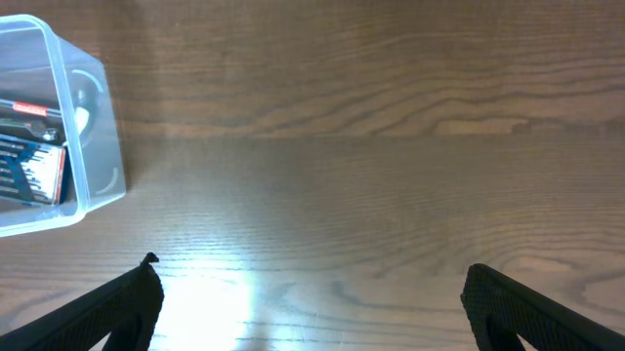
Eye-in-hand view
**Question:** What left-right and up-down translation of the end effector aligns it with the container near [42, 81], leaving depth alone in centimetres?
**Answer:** Left 31.0 centimetres, up 1.9 centimetres.

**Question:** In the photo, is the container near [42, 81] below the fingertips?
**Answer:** No.

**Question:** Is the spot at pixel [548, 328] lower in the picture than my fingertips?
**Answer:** Yes.

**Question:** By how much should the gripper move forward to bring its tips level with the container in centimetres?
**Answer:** 29.9 centimetres.

